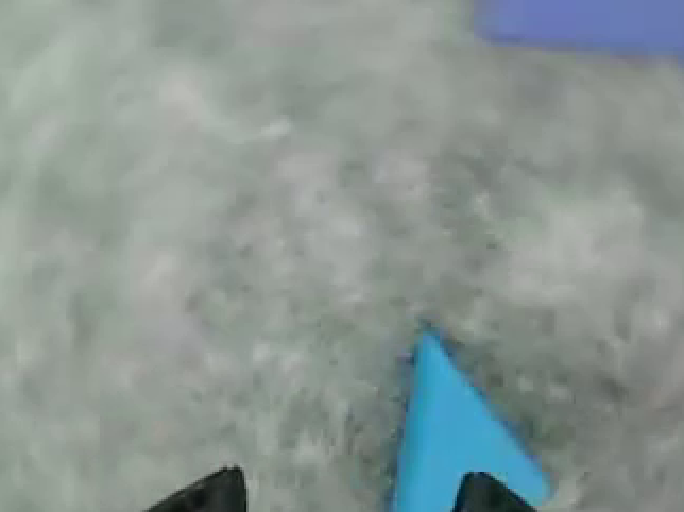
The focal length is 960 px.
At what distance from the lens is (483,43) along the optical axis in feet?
0.470

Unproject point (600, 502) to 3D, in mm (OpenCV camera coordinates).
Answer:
(45, 43, 167)

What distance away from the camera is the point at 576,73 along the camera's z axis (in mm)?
146

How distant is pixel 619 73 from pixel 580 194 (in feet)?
0.060

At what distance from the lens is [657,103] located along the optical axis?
0.149 metres

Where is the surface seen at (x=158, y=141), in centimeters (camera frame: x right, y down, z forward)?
(-2.7, -1.7, 14.2)

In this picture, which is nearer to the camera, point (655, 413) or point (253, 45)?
point (253, 45)

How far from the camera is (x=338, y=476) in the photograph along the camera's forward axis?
0.527 feet

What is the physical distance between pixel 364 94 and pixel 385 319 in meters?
0.035

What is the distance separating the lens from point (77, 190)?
0.143 meters

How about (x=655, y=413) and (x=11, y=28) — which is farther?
(x=655, y=413)

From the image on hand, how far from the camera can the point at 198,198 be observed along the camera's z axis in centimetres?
14.5

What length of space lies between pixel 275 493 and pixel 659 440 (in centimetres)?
6.6

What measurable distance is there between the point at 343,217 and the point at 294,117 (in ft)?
0.055

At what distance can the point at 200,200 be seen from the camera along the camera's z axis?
145 millimetres

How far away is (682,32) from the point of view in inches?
5.56

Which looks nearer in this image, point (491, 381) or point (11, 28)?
point (11, 28)

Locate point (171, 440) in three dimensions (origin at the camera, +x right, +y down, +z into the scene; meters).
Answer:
(-0.028, 0.030, 0.155)

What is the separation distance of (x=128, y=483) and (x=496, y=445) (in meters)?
0.061

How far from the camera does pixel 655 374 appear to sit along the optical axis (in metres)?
0.162
